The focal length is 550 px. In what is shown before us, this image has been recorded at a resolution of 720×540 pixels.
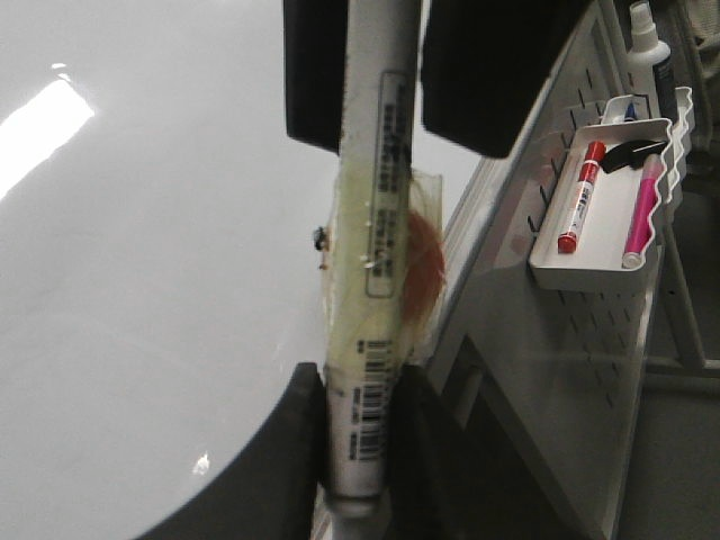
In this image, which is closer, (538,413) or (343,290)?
(343,290)

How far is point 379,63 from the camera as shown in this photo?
0.08 metres

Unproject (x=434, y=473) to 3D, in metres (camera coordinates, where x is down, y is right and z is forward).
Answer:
(0.030, 0.010, 0.074)

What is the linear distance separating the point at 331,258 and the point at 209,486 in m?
0.04

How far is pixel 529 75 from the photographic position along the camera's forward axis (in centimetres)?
8.8

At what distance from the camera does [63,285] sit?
8.27 inches

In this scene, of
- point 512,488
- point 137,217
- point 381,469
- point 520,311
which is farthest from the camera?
point 520,311

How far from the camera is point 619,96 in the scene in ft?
2.14

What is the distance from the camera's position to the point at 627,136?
1.720ft

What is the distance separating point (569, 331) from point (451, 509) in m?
0.46

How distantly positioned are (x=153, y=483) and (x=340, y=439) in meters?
0.13

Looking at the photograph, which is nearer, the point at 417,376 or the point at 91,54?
the point at 417,376

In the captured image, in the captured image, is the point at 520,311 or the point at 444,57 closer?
the point at 444,57

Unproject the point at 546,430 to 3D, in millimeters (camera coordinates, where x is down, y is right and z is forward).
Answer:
(144, 144, 432)

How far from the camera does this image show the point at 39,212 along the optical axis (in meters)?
0.22

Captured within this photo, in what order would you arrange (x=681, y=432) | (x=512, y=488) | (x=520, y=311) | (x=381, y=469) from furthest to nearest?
1. (x=681, y=432)
2. (x=520, y=311)
3. (x=381, y=469)
4. (x=512, y=488)

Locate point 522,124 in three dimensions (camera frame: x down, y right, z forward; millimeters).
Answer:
(-21, 27, 94)

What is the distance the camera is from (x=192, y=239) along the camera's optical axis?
235 mm

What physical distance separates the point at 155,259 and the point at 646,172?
1.367 feet

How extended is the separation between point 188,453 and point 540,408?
0.31 meters

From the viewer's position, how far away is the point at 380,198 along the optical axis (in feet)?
0.29

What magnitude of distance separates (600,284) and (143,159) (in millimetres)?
331

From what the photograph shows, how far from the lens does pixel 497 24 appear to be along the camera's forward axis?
84 mm
